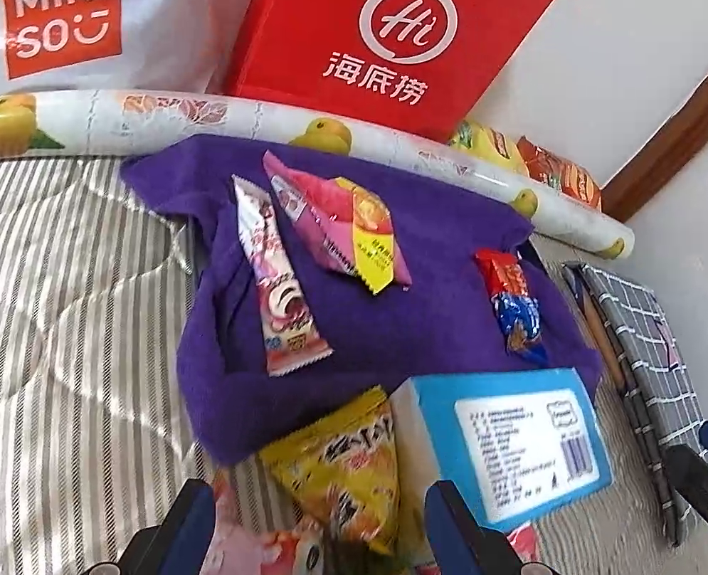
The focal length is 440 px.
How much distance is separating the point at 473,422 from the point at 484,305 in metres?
0.177

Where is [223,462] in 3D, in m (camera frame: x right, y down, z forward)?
(-0.065, 0.086, 0.197)

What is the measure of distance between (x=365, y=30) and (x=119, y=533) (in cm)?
39.0

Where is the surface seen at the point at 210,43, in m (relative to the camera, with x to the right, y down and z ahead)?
(-0.112, -0.213, 0.316)

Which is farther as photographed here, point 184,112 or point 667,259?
point 667,259

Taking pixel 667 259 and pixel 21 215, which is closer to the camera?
pixel 21 215

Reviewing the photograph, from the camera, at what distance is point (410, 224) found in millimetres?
393

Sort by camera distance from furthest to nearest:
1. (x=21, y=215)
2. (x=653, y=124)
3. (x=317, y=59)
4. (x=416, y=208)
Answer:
(x=653, y=124)
(x=416, y=208)
(x=317, y=59)
(x=21, y=215)

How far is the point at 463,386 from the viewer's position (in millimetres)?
219

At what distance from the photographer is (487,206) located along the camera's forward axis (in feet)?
1.412

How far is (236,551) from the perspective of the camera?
12.4 cm

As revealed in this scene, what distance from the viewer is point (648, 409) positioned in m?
0.374

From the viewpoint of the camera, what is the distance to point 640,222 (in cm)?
70.7

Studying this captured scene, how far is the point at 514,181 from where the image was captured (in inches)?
17.79

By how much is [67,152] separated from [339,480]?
0.295m

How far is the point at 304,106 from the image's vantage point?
0.380 meters

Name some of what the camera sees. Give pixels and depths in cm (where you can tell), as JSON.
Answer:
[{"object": "pink-yellow packet", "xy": [349, 224], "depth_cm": 26.1}, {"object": "yellow packet", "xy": [349, 457], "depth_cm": 18.6}, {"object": "purple towel", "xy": [399, 346], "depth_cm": 29.2}, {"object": "white shopping bag", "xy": [56, 3]}, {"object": "long pink-white packet", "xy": [275, 287], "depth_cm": 24.3}, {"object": "blue box", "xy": [519, 438], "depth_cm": 21.5}]

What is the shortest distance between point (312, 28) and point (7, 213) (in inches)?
10.56
